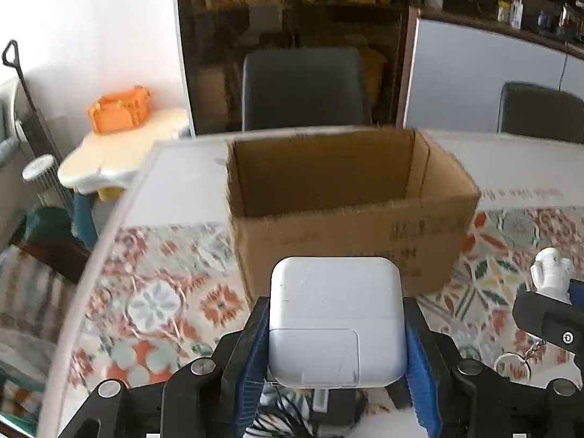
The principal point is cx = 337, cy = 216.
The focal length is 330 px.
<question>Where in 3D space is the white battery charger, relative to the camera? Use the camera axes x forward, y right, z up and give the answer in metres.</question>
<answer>[0.102, 0.001, -0.029]</answer>
